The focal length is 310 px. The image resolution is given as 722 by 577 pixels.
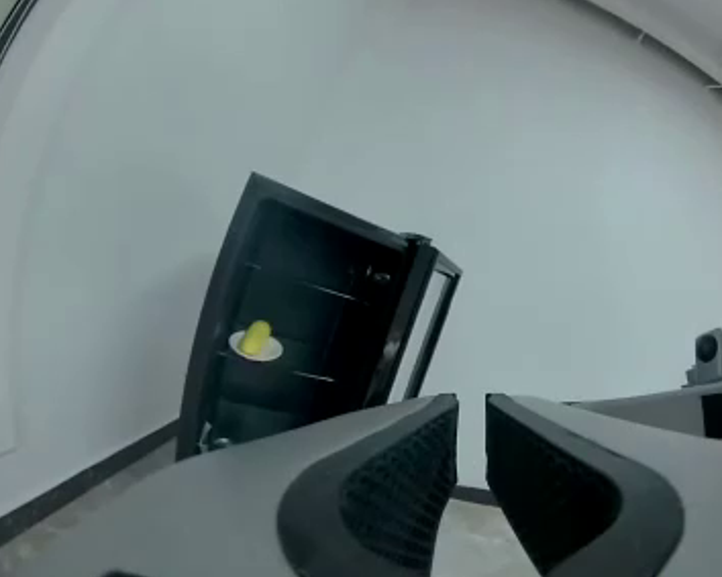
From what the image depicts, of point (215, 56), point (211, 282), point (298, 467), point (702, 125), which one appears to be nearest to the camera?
point (298, 467)

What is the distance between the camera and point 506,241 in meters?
1.25

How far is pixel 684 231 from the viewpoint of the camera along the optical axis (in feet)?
3.40

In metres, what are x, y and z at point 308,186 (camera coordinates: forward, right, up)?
(1.383, -0.246, 0.444)

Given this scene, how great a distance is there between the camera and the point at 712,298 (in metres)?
1.01

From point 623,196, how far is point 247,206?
5.278ft

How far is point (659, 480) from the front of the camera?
0.04 metres

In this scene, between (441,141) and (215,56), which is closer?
(215,56)

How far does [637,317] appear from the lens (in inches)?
44.59

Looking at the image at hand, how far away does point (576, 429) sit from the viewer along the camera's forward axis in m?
0.07

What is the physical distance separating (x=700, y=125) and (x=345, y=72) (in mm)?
2169

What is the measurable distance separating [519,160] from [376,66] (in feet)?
2.79

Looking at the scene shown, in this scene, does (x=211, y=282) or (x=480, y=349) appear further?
(x=480, y=349)

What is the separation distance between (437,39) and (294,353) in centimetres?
157.0

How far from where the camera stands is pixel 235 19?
731 mm

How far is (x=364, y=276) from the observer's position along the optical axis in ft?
2.48

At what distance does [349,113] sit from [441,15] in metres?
0.77

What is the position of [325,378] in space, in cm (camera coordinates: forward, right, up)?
(99.9, -11.6, -27.6)

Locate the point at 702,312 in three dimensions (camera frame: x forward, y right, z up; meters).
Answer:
(1.034, 1.832, -0.230)

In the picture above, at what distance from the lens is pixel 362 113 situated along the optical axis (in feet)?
4.36

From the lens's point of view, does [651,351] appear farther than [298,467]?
Yes

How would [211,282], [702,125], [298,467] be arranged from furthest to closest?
[702,125] → [211,282] → [298,467]

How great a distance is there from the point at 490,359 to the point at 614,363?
2.166ft
